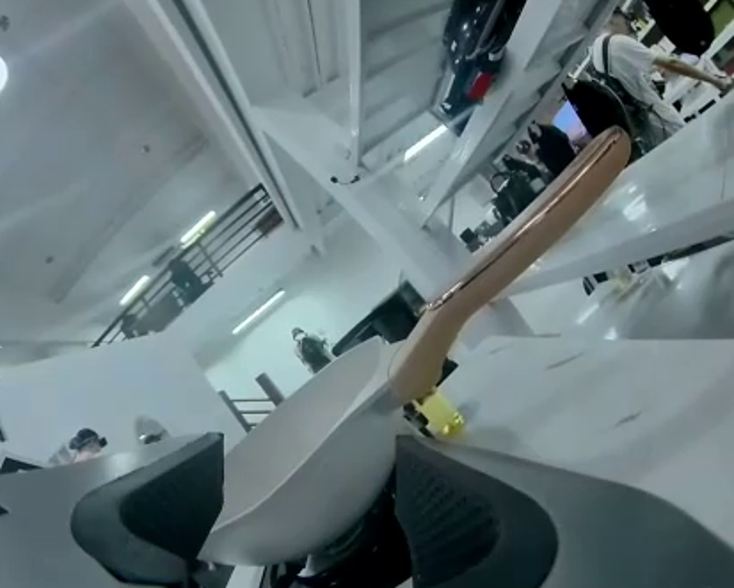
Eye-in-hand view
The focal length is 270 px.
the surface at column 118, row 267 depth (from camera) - 4.6 meters
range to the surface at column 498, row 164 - 1.3 meters
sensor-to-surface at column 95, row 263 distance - 4.1 meters
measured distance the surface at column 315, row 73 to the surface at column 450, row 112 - 1.2 meters
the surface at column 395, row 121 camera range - 1.2 meters
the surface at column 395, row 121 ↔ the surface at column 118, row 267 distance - 6.8 meters
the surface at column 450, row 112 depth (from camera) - 1.3 meters
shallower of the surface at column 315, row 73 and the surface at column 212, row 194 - the surface at column 315, row 73
